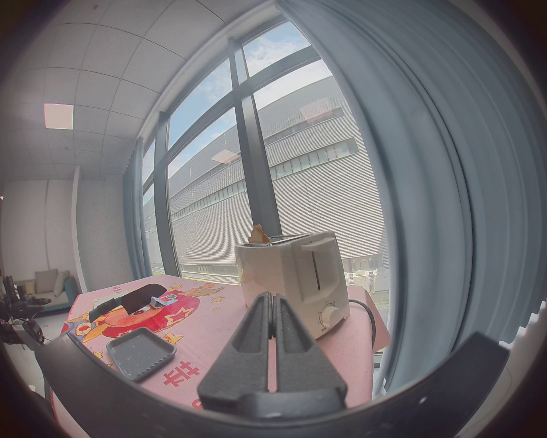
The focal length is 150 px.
Input: What is the depth value of pixel column 261, row 275?
A: 0.10 m
B: 0.05 m
C: 0.02 m
D: 0.21 m
Output: D
Input: Which is further off, pixel column 284, row 253 or pixel column 388, row 196?
A: pixel column 388, row 196
B: pixel column 284, row 253
Output: A
Input: What distance is pixel column 160, row 159 from the camera at?
A: 1.50 m
B: 1.05 m
Output: A
Input: Please tell me the depth of pixel column 253, row 152 as seen from the camera.
A: 0.75 m
B: 1.19 m
Output: A
Input: Depth of pixel column 393, row 255 from the viewer?
A: 0.27 m
B: 0.53 m
C: 0.37 m
Output: C
Input: Camera-to-pixel column 248, row 282 range?
A: 0.17 m
B: 0.26 m
C: 0.41 m
Output: B
